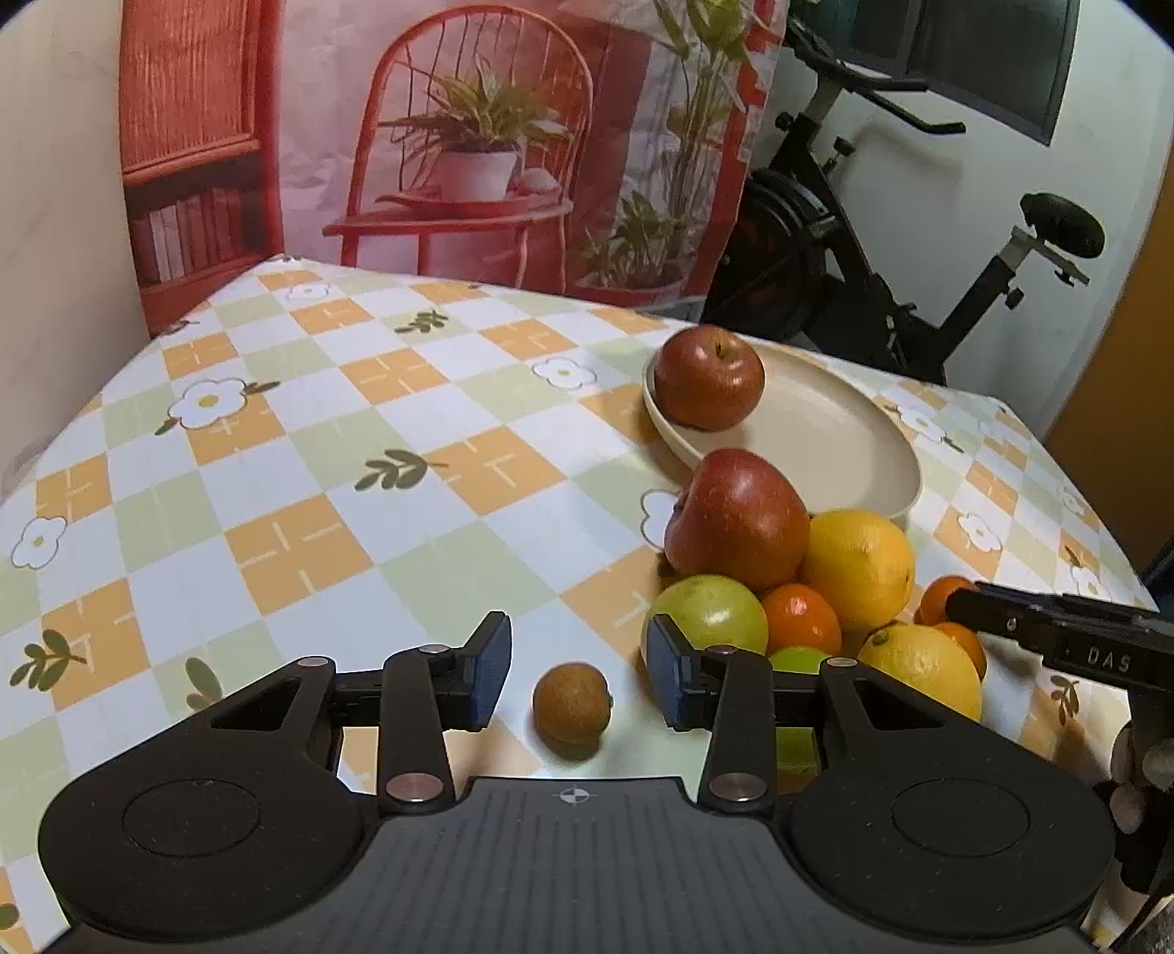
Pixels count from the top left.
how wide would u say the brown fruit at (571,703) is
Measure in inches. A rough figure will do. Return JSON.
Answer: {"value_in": 1}
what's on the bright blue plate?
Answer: the plate is cream, not blue; it holds an apple
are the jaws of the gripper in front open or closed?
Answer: open
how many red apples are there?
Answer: two
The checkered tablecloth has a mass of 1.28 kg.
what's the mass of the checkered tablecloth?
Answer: The checkered tablecloth has a mass of 1.28 kg.
